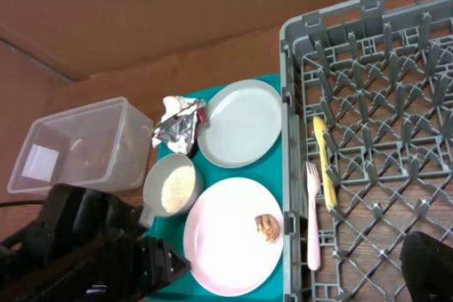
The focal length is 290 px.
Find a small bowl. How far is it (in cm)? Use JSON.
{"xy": [174, 160], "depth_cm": 56.4}
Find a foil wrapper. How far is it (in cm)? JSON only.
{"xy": [174, 132], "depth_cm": 58.7}
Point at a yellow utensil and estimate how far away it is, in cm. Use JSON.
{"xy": [319, 123], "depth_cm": 46.8}
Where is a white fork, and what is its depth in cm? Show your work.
Location: (313, 178)
Endpoints: (313, 163), (313, 270)
Span in pixels = 270 - 163 = 107 px
Physical span ~ 15.5 cm
Depth = focal length * physical span / span in pixels = 290 * 15.5 / 107 = 42.0 cm
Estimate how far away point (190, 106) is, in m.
0.578
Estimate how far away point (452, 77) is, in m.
0.423
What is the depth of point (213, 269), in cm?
47.9
